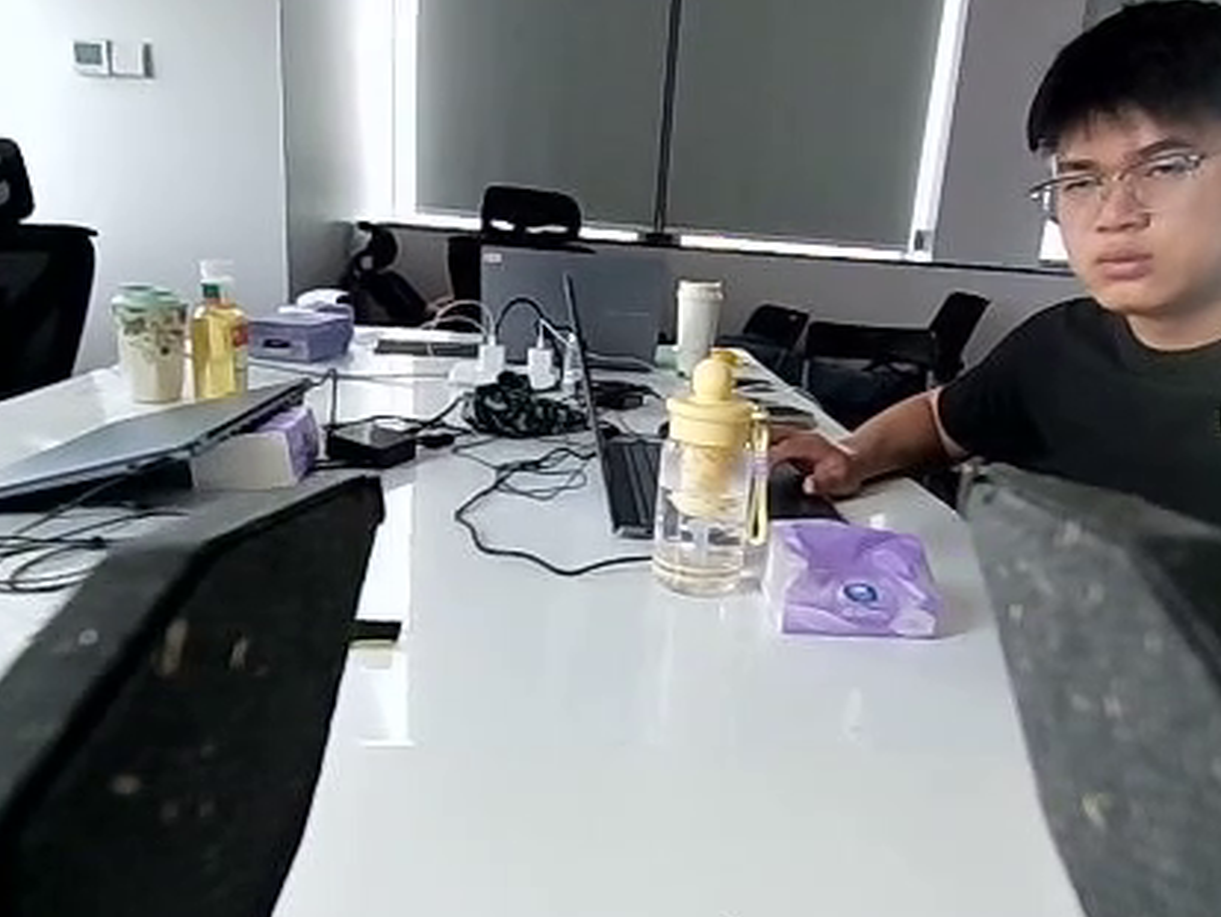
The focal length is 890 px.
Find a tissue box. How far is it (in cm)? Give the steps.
Position in the image: (842, 582)
Edges: (765, 579), (933, 579)
Apparent size = 933 - 765 = 168 px
Physical size ≈ 12.7 cm
Distance from the camera = focal length × physical size / apparent size = 890 × 12.7 / 168 = 67.3 cm
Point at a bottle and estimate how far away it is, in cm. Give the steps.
Position in the image: (709, 508)
Edges: (705, 595), (723, 360)
Apparent size = √((723 - 705)² + (595 - 360)²) = 236 px
Physical size ≈ 18.8 cm
Distance from the camera = focal length × physical size / apparent size = 890 × 18.8 / 236 = 70.9 cm
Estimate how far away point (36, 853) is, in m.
0.05
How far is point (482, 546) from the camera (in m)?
0.77
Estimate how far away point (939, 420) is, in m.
1.08
